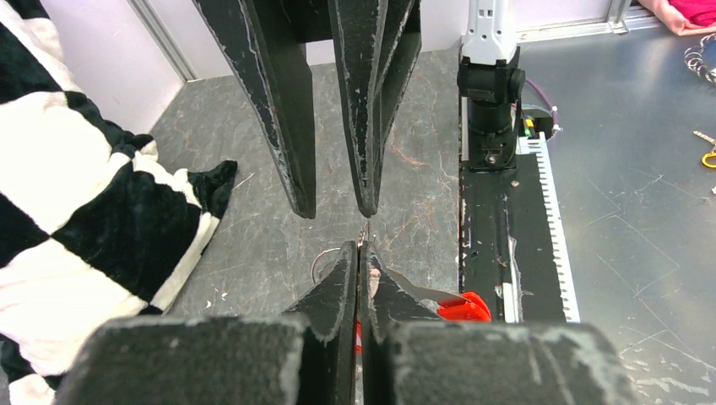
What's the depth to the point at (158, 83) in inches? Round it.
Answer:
~36 inches
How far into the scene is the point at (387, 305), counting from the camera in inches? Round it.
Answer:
~3 inches
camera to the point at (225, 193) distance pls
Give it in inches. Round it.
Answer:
~25 inches
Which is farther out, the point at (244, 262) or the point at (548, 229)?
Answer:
the point at (244, 262)
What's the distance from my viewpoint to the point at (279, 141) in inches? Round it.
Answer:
~5 inches
